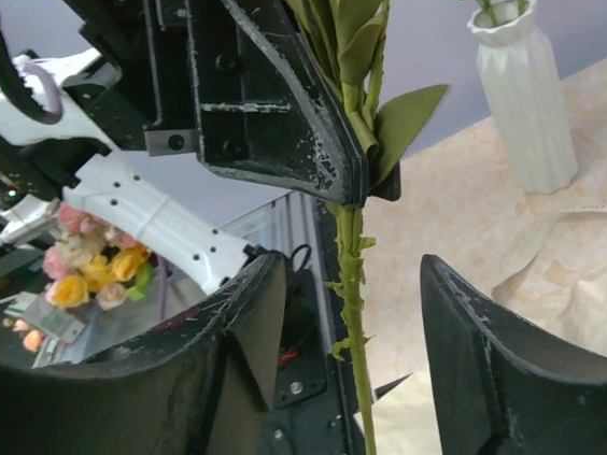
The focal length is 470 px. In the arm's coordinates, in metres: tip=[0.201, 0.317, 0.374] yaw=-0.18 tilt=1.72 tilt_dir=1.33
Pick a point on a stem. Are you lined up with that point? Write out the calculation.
Stem: pixel (350, 239)
Going straight down, the gripper lands at: (349, 263)
Offset right in the picture ≈ 0.007 m
Offset up in the picture ≈ -0.006 m, after correcting for the viewing angle (in raw pixels, the point is above the landing spot)
Picture right, in the arm's axes = (cos(yaw), sin(yaw)) = (cos(-0.18), sin(-0.18)) = (0.984, -0.179)
Picture up, in the arm's axes = (-sin(yaw), cos(yaw)) = (0.179, 0.984)
Move = offset right × picture right + offset up × picture up = 0.007 × (0.984, -0.179) + (-0.006) × (0.179, 0.984) = (0.006, -0.007) m
New position = tip + move = (0.201, 0.317) + (0.006, -0.007) = (0.207, 0.310) m
Distance to move = √(0.006² + (-0.007)²) = 0.009 m
Lined up (within 0.02 m)? 0.009 < 0.02, so yes
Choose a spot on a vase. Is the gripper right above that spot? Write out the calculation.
Vase: pixel (518, 70)
Going straight down, the gripper lands at: (349, 263)
Offset right in the picture ≈ 0.112 m
Offset up in the picture ≈ 0.354 m
Picture right, in the arm's axes = (cos(yaw), sin(yaw)) = (cos(-0.18), sin(-0.18)) = (0.984, -0.179)
Picture up, in the arm's axes = (-sin(yaw), cos(yaw)) = (0.179, 0.984)
Move = offset right × picture right + offset up × picture up = 0.112 × (0.984, -0.179) + 0.354 × (0.179, 0.984) = (0.174, 0.328) m
New position = tip + move = (0.201, 0.317) + (0.174, 0.328) = (0.375, 0.645) m
Distance to move = √(0.174² + 0.328²) = 0.371 m
Lined up (within 0.02 m)? 0.371 ≥ 0.02, so no
